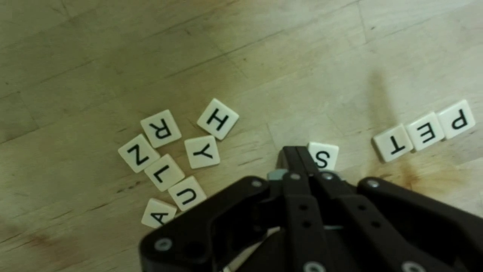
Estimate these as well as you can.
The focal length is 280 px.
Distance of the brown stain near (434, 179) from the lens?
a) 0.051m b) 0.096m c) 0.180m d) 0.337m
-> c
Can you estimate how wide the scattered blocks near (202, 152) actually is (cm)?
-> 1.9cm
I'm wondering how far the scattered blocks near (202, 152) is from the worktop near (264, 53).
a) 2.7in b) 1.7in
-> a
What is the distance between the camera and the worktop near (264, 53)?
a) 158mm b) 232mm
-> a
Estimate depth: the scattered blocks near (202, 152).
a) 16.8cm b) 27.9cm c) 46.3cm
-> a
